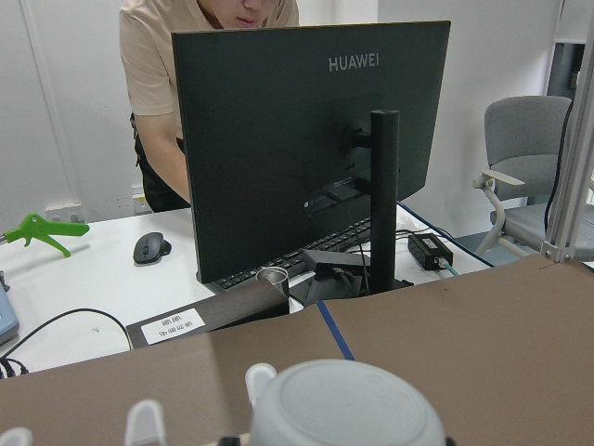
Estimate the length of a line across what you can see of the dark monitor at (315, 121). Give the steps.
True size ≈ 30.7 cm
Edge pixels: (311, 27), (320, 237)
Size in the image = √((320 − 311)² + (237 − 27)²) = 210 px
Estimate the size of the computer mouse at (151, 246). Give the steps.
True size ≈ 7.7 cm
Edge pixels: (133, 259), (163, 239)
Size in the image = √((163 − 133)² + (259 − 239)²) = 36 px
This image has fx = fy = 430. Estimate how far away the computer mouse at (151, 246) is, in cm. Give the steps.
Distance from the camera = focal length × true size / size in the image = 430 × 7.7 / 36 = 92.0 cm
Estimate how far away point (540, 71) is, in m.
2.050
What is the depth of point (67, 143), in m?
2.142
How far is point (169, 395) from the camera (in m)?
0.450
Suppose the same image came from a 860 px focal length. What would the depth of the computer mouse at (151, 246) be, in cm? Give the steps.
Distance from the camera = focal length × true size / size in the image = 860 × 7.7 / 36 = 183.9 cm
